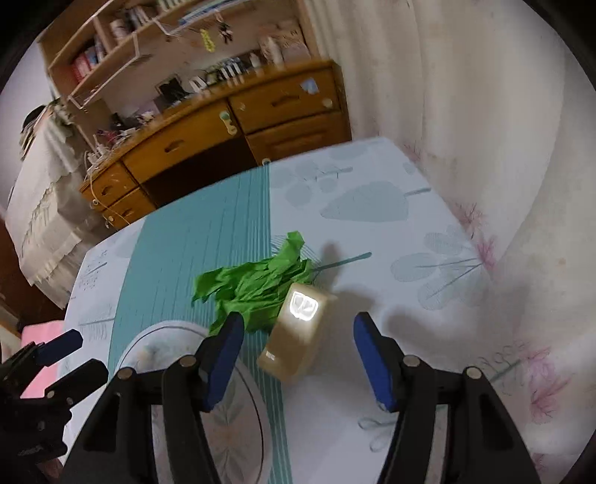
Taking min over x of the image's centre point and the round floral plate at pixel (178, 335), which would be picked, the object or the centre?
the object
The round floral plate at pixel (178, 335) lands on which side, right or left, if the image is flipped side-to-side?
right
